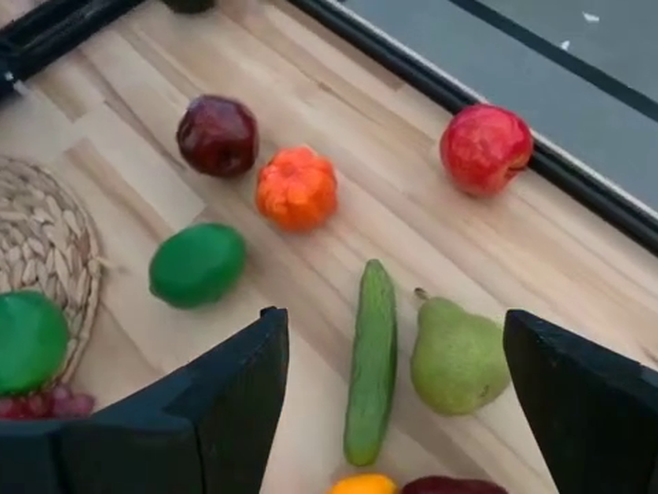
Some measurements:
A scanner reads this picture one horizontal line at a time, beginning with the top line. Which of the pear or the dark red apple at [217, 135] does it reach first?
the dark red apple
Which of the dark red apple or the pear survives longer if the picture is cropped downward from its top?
the pear
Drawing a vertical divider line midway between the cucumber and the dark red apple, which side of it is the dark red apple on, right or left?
left
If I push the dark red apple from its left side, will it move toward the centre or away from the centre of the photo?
toward the centre
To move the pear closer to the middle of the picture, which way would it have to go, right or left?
left
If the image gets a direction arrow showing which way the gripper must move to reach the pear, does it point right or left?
right
